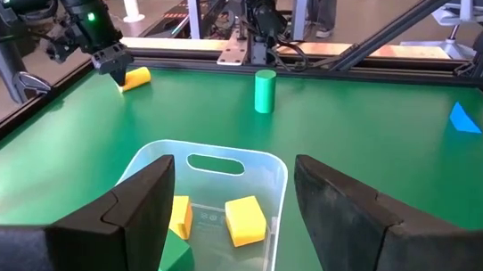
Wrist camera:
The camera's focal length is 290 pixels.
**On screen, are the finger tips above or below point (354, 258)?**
above

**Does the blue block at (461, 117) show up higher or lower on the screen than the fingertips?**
higher

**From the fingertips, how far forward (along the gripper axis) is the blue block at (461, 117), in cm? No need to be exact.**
26

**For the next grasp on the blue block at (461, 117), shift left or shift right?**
right

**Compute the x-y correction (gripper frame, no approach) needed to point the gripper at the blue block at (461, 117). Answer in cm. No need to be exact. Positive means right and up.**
[32, -7]

